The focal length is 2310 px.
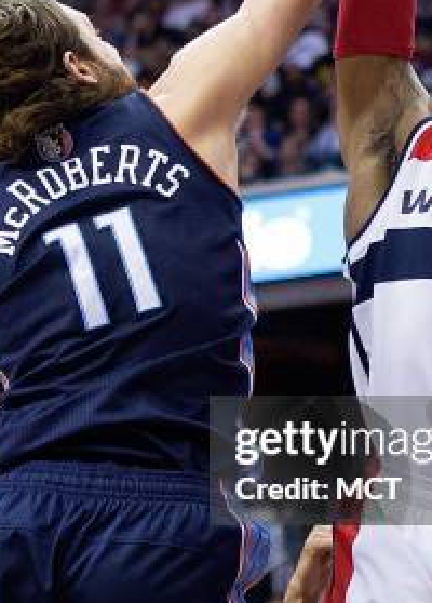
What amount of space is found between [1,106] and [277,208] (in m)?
13.1

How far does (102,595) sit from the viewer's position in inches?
139

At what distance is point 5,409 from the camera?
3.78 m

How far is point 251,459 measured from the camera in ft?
14.5

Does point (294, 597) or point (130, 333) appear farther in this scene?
point (294, 597)

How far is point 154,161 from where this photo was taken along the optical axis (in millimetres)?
3784

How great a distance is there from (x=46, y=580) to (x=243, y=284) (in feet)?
1.93

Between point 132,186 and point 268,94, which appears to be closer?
point 132,186

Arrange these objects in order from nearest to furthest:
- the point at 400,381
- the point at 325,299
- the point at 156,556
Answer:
the point at 156,556 < the point at 400,381 < the point at 325,299

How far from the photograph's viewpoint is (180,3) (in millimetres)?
20577

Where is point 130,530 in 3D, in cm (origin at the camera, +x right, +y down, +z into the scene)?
(-13, 35, 356)

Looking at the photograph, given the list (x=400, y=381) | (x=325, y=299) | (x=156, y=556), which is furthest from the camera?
(x=325, y=299)

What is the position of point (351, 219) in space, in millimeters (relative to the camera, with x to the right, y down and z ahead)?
(282, -171, 4812)

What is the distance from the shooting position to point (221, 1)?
800 inches

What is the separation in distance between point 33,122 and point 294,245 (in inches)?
520

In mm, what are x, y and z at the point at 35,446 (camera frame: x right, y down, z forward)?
(-286, 230, 3678)

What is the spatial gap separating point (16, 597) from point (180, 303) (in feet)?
1.73

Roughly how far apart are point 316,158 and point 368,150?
12.4 m

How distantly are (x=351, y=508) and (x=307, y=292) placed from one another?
486 inches

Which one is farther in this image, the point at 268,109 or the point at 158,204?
the point at 268,109

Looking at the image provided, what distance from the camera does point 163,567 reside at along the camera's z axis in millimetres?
3551

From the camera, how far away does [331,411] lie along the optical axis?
558 centimetres

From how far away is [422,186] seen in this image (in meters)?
4.69
